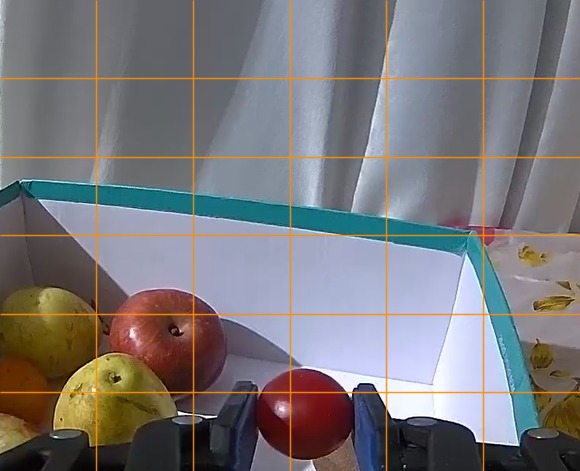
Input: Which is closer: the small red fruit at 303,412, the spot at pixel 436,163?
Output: The small red fruit at 303,412
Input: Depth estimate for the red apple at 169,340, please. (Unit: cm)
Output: 29.0 cm
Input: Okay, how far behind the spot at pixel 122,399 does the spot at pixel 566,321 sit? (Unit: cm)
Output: 19.4 cm
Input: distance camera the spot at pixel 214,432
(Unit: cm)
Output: 9.9 cm
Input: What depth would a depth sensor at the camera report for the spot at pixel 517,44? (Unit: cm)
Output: 44.7 cm
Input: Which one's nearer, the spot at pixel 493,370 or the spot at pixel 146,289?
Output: The spot at pixel 493,370
